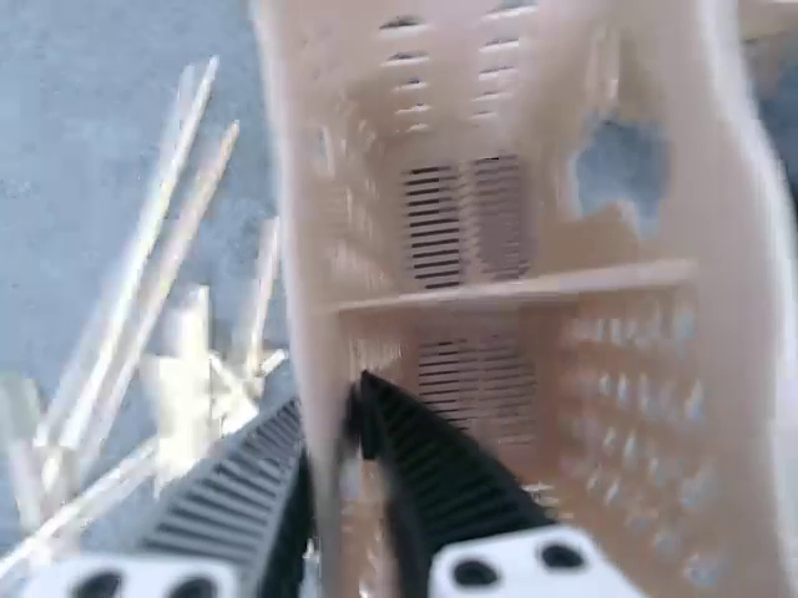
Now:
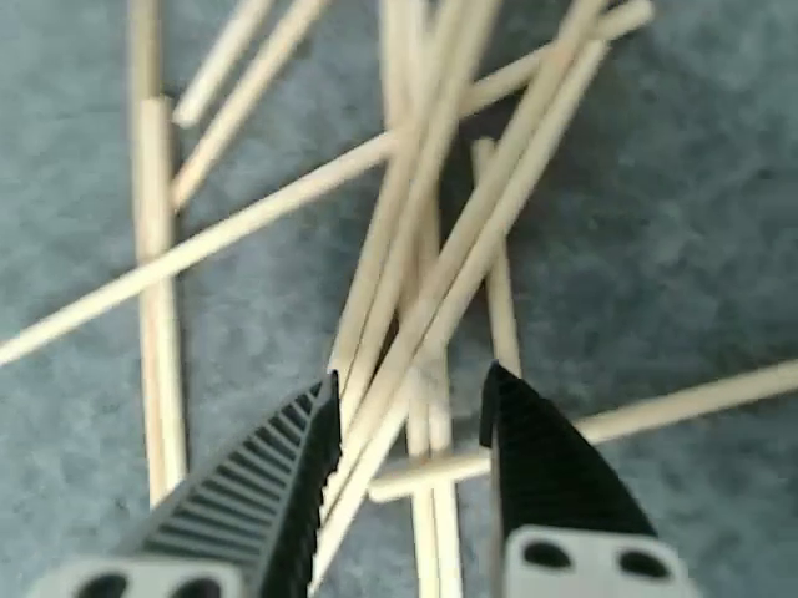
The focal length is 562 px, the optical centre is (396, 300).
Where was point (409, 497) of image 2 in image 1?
hidden
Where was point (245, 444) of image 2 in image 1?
on the gripper
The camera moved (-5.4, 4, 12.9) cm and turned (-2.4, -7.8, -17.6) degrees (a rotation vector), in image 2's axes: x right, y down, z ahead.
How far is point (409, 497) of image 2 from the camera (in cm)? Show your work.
In image 1: hidden, so can't triangulate
Estimated depth ≈ 16.8 cm
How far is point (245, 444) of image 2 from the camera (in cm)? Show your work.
In image 1: it moves with the camera, so can't triangulate
Estimated depth ≈ 10.4 cm
